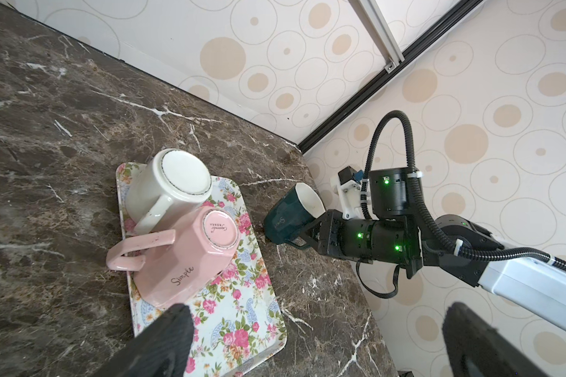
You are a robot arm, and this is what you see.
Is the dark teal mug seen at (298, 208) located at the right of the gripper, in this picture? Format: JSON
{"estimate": false}

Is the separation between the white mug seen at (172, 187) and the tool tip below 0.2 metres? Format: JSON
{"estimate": false}

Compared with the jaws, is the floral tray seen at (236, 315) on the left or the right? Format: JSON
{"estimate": "left"}

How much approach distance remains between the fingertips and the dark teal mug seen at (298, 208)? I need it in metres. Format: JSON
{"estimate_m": 0.335}

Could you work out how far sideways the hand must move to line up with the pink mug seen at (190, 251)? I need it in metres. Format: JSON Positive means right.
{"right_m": -0.130}

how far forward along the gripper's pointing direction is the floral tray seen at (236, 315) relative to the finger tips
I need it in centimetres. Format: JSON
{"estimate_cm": 19.3}

